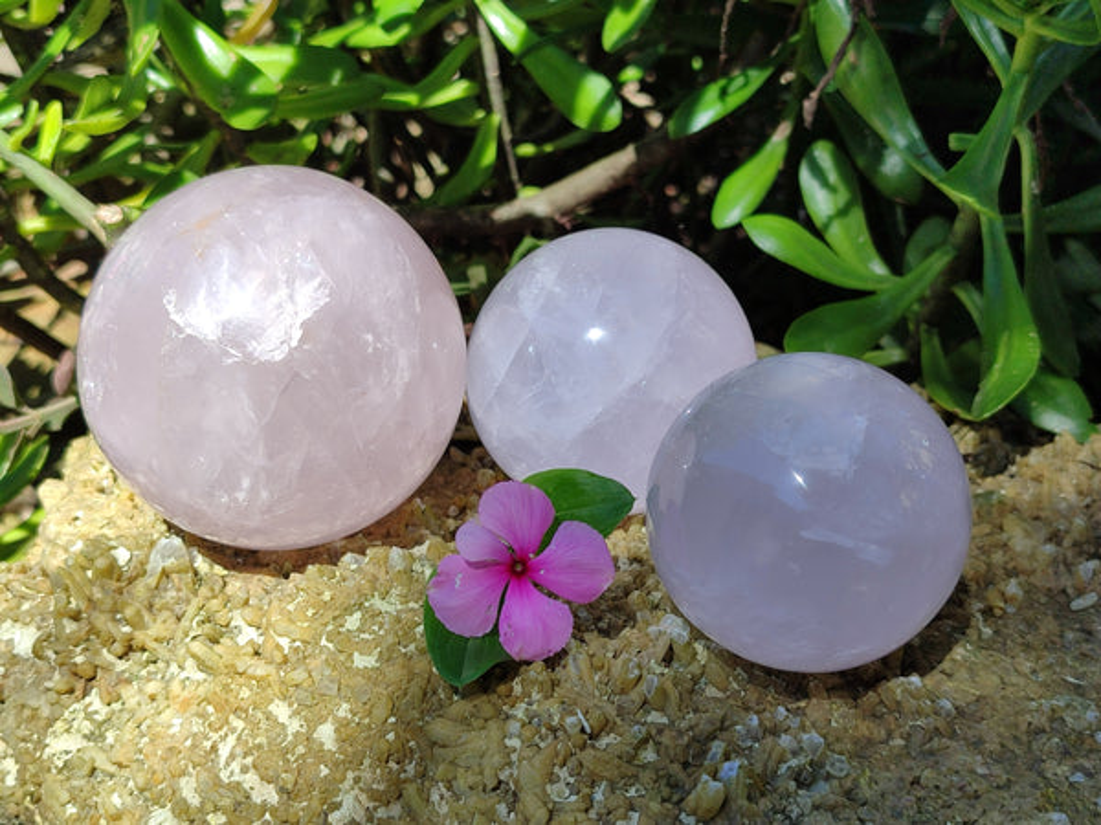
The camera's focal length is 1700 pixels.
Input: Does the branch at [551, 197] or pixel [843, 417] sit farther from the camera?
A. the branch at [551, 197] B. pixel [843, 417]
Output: A
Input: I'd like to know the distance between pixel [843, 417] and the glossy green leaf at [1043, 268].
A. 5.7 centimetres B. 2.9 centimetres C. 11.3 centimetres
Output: C
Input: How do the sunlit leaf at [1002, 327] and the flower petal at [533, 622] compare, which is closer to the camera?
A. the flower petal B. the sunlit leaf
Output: A
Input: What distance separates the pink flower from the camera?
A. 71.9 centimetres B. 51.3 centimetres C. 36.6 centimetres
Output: C
